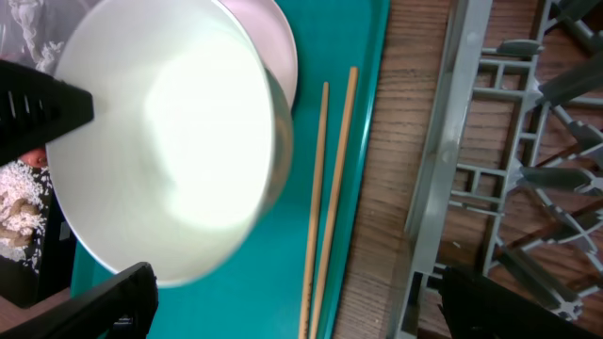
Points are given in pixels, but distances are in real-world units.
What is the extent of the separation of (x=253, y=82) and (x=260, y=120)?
0.018 m

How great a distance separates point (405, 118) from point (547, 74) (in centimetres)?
9.3

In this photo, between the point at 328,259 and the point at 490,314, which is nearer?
the point at 490,314

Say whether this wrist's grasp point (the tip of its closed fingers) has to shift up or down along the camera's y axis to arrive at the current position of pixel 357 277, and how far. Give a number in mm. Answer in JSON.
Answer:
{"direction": "down", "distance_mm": 54}

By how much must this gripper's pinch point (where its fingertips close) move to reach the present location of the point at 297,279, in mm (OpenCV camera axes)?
(-1, 61, 169)

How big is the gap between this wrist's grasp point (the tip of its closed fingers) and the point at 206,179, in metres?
0.082

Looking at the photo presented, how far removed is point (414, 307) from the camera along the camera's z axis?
0.141 metres

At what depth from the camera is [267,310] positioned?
273mm

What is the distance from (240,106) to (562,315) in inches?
6.53

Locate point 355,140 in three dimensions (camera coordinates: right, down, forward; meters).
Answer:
(0.044, -0.021, 0.237)

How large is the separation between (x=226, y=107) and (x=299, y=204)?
0.133m

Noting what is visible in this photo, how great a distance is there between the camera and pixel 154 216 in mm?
157

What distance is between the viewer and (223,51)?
0.146m

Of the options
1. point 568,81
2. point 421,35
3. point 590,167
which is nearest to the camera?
point 568,81

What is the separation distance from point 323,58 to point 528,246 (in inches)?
7.80

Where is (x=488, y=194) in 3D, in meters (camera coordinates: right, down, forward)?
(0.131, 0.018, 0.210)

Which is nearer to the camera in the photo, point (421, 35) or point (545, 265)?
point (545, 265)

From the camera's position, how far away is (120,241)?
140mm

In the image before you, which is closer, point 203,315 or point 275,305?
point 275,305

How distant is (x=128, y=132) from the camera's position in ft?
0.541

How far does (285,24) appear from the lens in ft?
0.802

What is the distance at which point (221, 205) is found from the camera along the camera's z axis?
15.1 cm

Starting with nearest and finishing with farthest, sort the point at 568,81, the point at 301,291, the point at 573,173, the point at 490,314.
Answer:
the point at 490,314 → the point at 573,173 → the point at 568,81 → the point at 301,291

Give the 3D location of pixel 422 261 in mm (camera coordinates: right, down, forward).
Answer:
(56, 42, 137)

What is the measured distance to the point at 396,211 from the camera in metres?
0.237

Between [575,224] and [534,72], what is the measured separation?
9.5cm

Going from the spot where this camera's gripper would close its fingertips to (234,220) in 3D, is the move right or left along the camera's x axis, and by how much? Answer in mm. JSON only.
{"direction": "left", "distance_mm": 30}
